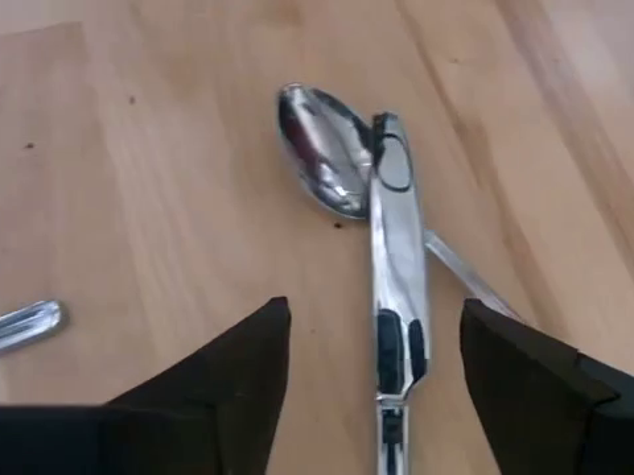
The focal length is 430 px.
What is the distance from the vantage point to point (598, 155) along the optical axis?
0.186 m

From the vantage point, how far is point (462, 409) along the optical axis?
0.155m

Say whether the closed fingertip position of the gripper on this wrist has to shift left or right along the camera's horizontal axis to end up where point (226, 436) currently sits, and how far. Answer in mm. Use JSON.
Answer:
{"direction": "left", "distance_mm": 29}

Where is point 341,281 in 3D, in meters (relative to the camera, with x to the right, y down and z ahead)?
(0.010, 0.017, 0.166)

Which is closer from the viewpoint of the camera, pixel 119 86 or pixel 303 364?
pixel 303 364

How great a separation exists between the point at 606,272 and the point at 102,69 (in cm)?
23.0

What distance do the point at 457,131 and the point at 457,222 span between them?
4.3 cm

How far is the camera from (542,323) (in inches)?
6.48

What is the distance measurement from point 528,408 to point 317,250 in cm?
10.7

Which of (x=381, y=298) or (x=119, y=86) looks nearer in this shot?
(x=381, y=298)

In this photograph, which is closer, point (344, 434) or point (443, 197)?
point (344, 434)

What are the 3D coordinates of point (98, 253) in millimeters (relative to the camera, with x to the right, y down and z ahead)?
(-82, 6, 165)

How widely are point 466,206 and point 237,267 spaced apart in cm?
9.7

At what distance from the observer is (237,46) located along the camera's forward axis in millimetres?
193

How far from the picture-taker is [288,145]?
0.535 feet

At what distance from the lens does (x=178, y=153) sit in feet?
0.583

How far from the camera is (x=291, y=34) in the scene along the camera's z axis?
196mm

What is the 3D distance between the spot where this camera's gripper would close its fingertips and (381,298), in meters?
0.045

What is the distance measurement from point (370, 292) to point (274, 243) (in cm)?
4.2

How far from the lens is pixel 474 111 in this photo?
0.622 ft

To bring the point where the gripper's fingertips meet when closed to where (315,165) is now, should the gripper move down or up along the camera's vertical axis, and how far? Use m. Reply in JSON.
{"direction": "up", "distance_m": 0.047}

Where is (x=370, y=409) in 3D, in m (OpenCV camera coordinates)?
(0.020, 0.063, 0.154)

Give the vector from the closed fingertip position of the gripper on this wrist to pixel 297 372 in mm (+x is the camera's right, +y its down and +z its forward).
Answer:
(-24, 29, 48)

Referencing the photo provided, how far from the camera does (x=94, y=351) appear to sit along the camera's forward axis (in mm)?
155

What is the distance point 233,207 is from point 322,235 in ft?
0.122
